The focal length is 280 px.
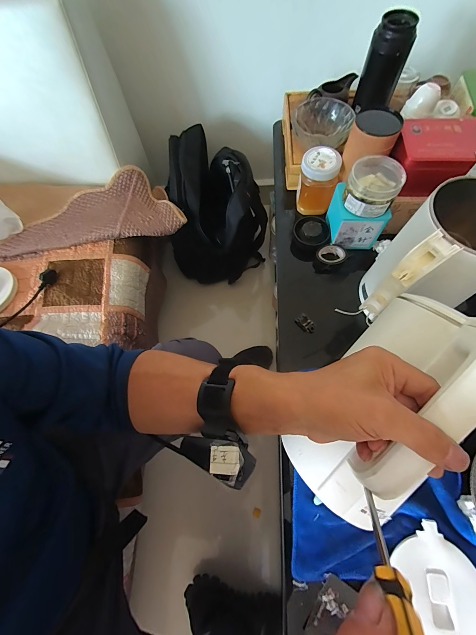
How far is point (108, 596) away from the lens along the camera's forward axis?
371 mm

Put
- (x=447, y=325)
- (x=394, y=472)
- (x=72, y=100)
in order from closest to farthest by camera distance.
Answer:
(x=394, y=472) < (x=447, y=325) < (x=72, y=100)

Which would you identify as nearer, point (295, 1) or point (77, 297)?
point (77, 297)

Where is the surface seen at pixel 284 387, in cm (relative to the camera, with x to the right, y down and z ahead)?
(3.8, 5.7, 22.5)

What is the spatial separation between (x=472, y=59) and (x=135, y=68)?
3.038 ft

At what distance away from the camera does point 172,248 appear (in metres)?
0.94

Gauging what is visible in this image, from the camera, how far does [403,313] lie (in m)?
0.28

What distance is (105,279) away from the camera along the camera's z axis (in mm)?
639

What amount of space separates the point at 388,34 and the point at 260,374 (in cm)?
61.1

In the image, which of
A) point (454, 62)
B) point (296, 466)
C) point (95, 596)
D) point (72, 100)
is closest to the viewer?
point (296, 466)

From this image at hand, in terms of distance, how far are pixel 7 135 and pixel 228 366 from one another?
2.531ft

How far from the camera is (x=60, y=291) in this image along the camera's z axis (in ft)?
2.02

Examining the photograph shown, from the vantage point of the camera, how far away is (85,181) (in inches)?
28.41

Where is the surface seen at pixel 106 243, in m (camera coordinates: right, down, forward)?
(-0.320, -0.179, 0.668)

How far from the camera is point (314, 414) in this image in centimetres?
20.8

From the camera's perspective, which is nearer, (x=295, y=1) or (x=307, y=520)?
(x=307, y=520)

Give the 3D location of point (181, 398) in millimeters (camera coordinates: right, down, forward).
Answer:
(-56, 80, 272)

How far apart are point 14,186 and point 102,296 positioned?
365mm

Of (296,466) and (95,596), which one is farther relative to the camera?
(95,596)

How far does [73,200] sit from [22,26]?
295 millimetres

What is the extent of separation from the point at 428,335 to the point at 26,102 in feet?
2.73

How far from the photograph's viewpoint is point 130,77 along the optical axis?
813 mm

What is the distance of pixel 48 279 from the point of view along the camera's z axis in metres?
0.62
